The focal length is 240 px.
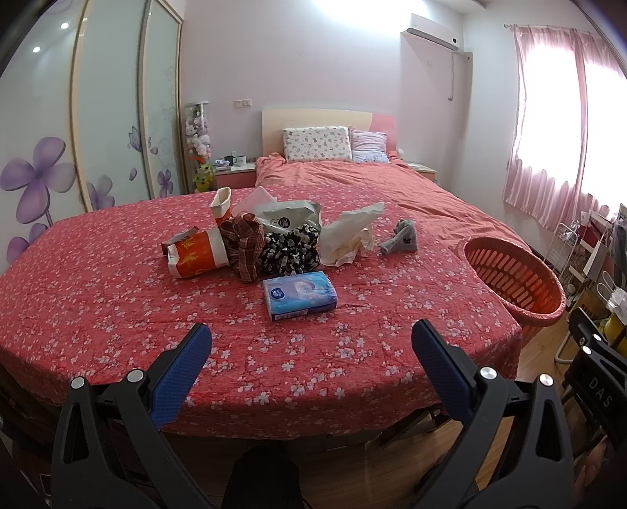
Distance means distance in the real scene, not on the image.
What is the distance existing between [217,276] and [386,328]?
218mm

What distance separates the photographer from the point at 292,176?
5.687ft

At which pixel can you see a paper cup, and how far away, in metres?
(220,204), 0.333 metres

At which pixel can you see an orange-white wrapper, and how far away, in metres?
[194, 255], 0.282 metres

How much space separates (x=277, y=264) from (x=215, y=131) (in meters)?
2.453

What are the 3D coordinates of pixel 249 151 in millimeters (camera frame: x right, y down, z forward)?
(-670, -1101, 2331)

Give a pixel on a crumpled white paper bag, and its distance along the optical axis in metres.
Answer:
(349, 235), 0.314 metres

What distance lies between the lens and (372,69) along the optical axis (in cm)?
204.3

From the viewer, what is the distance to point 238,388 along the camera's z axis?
0.174 metres

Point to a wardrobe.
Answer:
(118, 118)

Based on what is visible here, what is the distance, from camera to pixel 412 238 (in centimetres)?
36.0

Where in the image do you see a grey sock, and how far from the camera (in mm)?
(402, 237), 359 mm

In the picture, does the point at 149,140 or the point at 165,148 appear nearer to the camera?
the point at 149,140

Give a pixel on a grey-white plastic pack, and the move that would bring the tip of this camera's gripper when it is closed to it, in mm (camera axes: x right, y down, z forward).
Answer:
(288, 215), offset (-36, -93, 223)

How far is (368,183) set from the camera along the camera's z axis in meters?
1.691

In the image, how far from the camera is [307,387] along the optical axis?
0.589 ft

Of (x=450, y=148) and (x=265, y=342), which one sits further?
(x=450, y=148)

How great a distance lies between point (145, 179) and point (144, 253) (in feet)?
5.225

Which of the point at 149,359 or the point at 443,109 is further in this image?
the point at 443,109

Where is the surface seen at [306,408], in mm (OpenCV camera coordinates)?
(-6, 129, 174)

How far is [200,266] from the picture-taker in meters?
0.283

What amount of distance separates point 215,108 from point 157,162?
0.897 meters

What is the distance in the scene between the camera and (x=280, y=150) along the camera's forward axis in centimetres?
226.9
